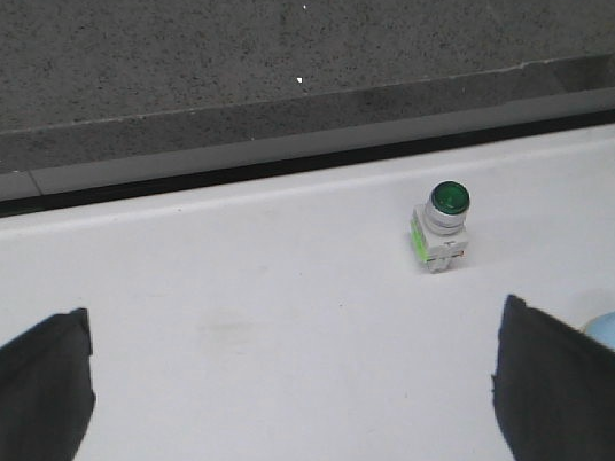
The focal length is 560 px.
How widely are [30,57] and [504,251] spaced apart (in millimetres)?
385

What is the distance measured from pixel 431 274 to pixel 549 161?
0.162 meters

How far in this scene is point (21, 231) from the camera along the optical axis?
43.7cm

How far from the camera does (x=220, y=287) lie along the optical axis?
419 millimetres

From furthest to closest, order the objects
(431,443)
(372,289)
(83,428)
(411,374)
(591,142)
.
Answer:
(591,142) > (372,289) > (411,374) > (431,443) > (83,428)

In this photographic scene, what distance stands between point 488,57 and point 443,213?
0.137m

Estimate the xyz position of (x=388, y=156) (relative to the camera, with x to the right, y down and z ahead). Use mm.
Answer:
(71, -65, 493)

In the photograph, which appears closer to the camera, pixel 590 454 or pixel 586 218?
pixel 590 454

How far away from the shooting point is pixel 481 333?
408mm

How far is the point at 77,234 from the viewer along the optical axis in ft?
1.435

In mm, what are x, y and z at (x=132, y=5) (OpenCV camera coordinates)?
(-139, -179, 443)

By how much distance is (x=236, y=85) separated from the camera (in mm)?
399

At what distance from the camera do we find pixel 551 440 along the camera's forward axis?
8.8 cm

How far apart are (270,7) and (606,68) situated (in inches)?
10.52

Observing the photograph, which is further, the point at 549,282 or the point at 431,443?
the point at 549,282

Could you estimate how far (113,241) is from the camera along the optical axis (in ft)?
1.428

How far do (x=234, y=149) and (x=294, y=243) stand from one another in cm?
8.8

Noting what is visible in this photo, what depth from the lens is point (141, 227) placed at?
443 millimetres

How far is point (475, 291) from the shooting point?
0.426m

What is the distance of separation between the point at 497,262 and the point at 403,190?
94mm

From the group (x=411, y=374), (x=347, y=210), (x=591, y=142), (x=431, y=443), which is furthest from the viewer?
(x=591, y=142)

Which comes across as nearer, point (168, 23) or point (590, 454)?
point (590, 454)

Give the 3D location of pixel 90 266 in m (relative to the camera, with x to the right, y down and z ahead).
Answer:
(-0.164, 0.027, 0.423)
